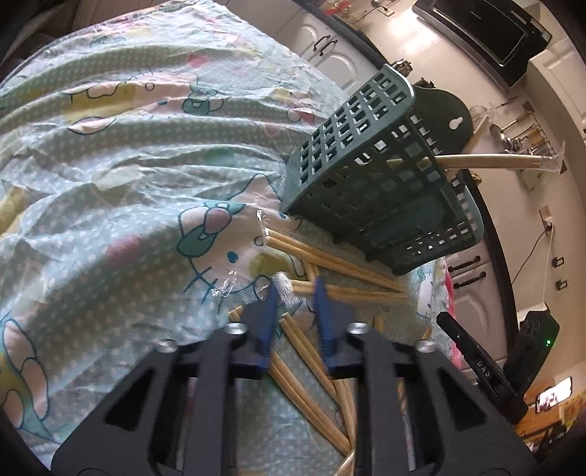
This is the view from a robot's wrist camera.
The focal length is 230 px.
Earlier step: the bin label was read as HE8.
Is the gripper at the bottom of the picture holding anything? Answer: It doesn't appear to be holding anything; its fingers are open over the loose sticks.
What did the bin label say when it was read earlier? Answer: The bin label said HE8.
From where the camera stands, is the green utensil basket seen at (373, 190) or the table seen at (109, 182) closer? Answer in a sentence. Answer: Of the two, the green utensil basket seen at (373, 190) and the table seen at (109, 182), the one nearest the camera is the table.
Tell me how far into the scene the surface at (424, 257) sits, measured from the camera. Roughly is fine. Answer in a sentence. Answer: Along the camera's viewing axis, the surface at (424, 257) is 21 cm out.
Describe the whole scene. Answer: A black gripper reaches over a surface covered with a patterned cloth, where several thin wooden sticks lie loose beside a dark green holder with holes in its sides. White cabinets and a kitchen counter are in the background, and another black robot part is visible on the right.
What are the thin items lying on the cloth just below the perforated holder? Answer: Wooden sticks that look like chopsticks
Between the green utensil basket seen at (373, 190) and the surface at (437, 249), what's the distance? Roughly is fine. Answer in a sentence. Answer: Measured point to point, the green utensil basket seen at (373, 190) and the surface at (437, 249) are 12 cm apart.
